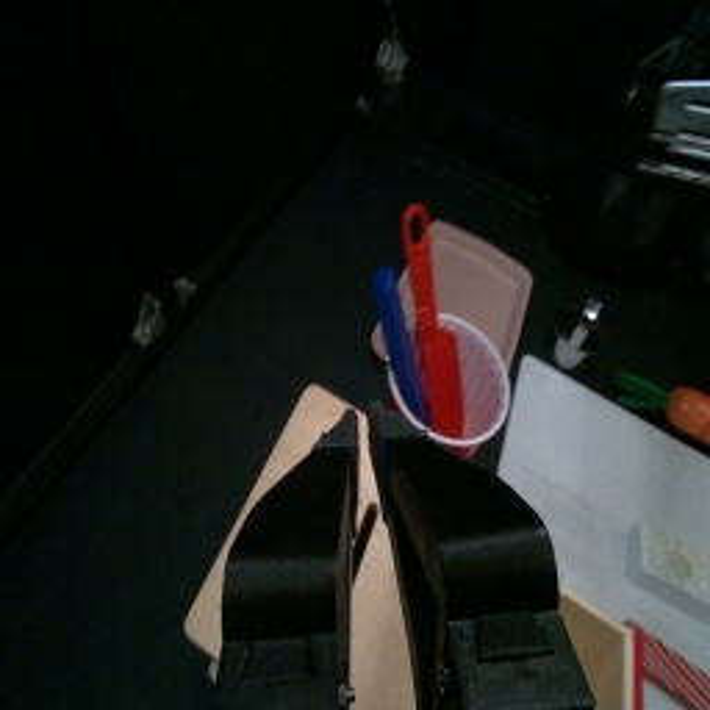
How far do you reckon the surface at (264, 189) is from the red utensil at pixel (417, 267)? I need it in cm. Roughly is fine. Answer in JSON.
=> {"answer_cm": 30}
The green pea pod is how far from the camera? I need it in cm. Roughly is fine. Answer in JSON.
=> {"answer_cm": null}
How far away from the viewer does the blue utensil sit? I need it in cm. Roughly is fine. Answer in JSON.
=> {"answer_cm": 34}
